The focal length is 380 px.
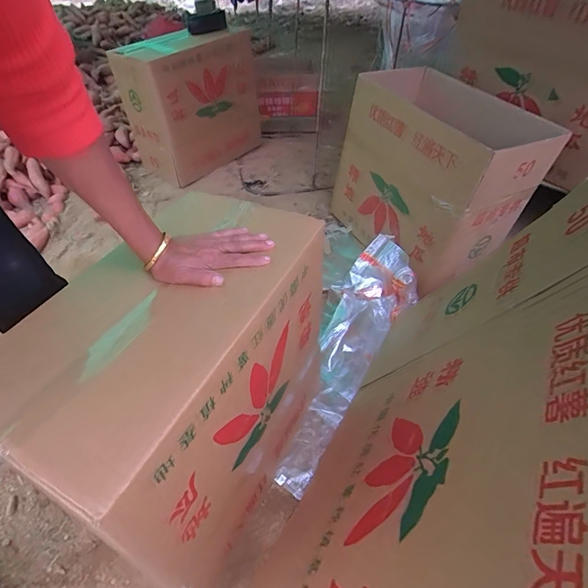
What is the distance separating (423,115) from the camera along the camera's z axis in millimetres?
920

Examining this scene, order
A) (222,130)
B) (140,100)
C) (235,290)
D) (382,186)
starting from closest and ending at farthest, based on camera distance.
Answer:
(235,290), (382,186), (140,100), (222,130)

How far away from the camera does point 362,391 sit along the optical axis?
91.4 centimetres

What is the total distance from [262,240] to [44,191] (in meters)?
1.29

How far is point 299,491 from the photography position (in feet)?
2.51

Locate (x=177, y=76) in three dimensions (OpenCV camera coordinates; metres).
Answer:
(-0.414, -0.769, 1.309)

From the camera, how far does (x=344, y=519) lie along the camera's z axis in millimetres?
562

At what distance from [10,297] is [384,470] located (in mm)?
576

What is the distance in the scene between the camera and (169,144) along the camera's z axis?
1380 millimetres

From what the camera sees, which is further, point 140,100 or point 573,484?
point 140,100

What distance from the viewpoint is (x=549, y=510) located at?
0.31 m

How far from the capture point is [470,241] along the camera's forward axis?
1066 mm

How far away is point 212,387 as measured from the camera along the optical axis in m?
0.43

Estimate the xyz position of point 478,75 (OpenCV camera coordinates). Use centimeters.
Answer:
(54.6, -64.9, 113.9)

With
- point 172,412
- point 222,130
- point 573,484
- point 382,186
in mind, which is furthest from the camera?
point 222,130

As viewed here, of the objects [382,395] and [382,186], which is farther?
[382,186]

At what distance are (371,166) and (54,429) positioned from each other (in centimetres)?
100.7

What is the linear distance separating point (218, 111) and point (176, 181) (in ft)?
1.05

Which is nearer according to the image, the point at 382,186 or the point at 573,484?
the point at 573,484

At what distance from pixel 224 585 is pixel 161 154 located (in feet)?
4.53

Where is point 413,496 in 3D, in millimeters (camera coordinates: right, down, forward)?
(140, 237, 466)

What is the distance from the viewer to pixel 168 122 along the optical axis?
1325 mm

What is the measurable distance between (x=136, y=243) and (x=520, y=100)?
3.679ft
